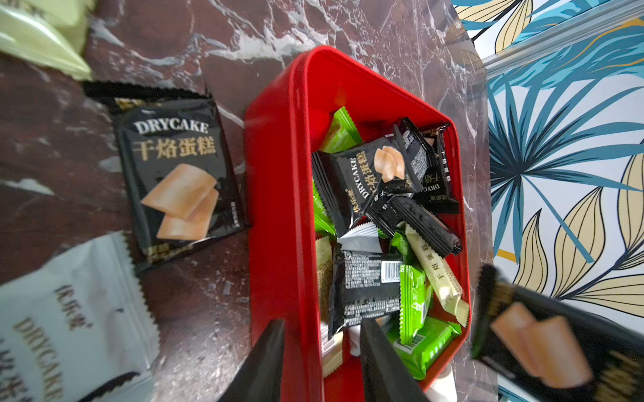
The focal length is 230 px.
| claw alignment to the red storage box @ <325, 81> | 0.003 m to the right, 0.086 m up. |
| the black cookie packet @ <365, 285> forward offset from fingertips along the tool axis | 0.051 m. |
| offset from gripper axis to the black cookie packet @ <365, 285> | 0.031 m to the right, 0.030 m down. |
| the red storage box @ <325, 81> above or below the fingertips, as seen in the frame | Above. |
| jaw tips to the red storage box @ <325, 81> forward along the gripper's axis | 0.084 m. |
